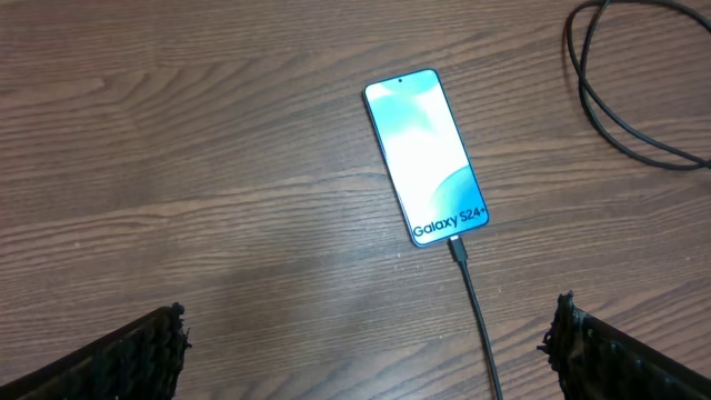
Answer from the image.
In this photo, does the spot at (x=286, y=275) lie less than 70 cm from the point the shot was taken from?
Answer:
yes
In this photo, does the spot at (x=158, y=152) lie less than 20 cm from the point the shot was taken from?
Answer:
no
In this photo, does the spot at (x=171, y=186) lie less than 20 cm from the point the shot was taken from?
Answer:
no
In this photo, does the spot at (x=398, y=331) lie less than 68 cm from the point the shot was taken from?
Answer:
yes
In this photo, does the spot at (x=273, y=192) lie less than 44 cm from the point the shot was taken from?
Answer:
yes
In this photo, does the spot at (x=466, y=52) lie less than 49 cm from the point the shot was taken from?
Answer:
yes
